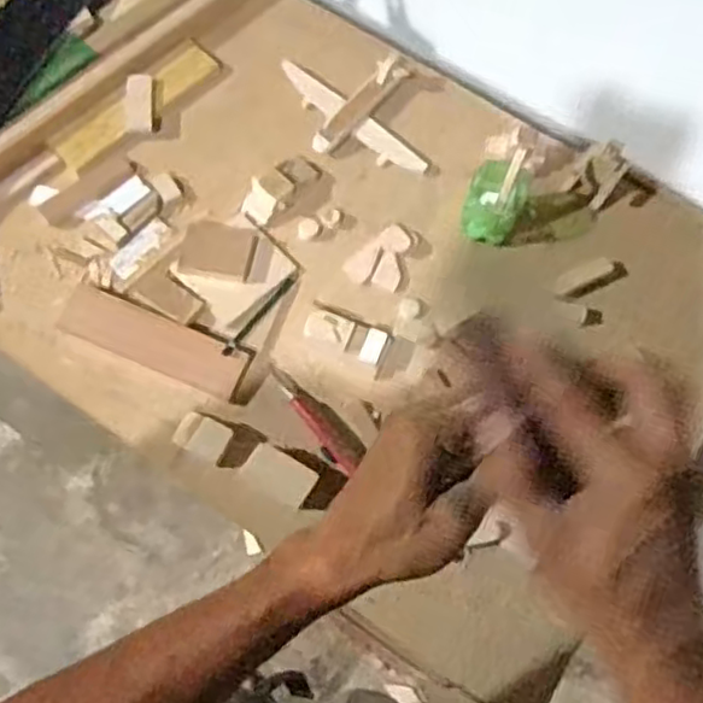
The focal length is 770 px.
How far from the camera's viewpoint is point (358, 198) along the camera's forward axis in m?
0.82

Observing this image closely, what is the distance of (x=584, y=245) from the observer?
0.81 metres

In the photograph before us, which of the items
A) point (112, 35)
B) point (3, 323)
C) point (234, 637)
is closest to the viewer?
point (234, 637)

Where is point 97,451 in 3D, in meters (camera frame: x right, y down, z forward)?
(-0.503, 0.199, 1.474)

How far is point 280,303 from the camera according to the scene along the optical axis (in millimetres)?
777

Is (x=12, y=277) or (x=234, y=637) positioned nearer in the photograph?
(x=234, y=637)

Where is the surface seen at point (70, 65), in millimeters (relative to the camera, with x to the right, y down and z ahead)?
(-309, -310, 831)

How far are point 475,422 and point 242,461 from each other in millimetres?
373

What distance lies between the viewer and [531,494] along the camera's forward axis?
0.36m

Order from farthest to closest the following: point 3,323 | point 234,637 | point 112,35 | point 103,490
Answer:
point 103,490, point 112,35, point 3,323, point 234,637

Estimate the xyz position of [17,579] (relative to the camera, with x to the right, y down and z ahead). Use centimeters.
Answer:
(-63.6, 43.4, 140.8)

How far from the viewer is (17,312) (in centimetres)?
76.5

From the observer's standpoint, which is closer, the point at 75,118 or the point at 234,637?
the point at 234,637

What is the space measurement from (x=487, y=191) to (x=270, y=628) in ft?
1.79

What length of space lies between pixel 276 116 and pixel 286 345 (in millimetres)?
272

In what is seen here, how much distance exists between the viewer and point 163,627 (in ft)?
1.30

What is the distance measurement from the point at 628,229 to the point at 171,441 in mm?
517

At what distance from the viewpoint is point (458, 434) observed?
388 millimetres

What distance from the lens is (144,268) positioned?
2.570ft

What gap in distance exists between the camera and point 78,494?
145.5 centimetres

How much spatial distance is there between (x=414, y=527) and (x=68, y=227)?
1.854 ft

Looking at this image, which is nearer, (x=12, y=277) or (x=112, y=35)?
(x=12, y=277)

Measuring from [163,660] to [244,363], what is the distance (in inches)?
15.35
